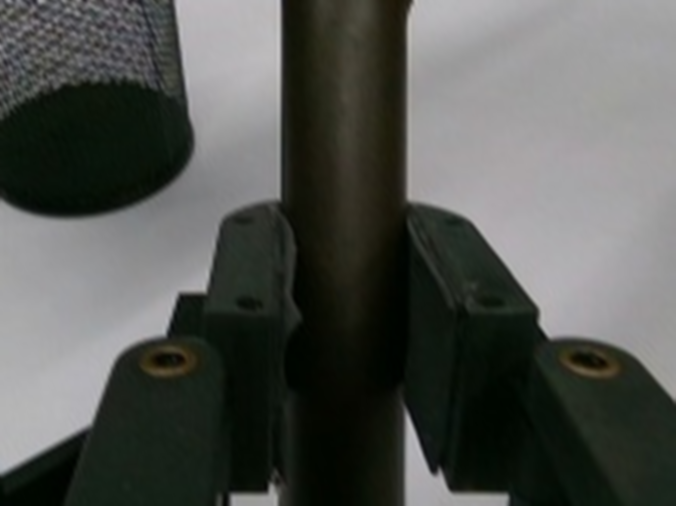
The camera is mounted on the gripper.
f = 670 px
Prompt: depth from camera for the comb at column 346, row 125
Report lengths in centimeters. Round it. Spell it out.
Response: eight centimetres

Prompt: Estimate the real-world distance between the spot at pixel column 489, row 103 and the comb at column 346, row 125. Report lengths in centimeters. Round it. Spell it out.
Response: twenty-three centimetres

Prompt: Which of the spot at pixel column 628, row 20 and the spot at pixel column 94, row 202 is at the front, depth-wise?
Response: the spot at pixel column 94, row 202

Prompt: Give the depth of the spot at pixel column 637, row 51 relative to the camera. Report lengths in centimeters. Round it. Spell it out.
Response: thirty-four centimetres

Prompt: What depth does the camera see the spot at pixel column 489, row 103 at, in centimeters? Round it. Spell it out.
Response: thirty centimetres

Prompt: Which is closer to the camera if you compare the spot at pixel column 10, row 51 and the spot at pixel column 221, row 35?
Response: the spot at pixel column 10, row 51

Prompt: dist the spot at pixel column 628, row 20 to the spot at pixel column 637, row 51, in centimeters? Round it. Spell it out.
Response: three centimetres

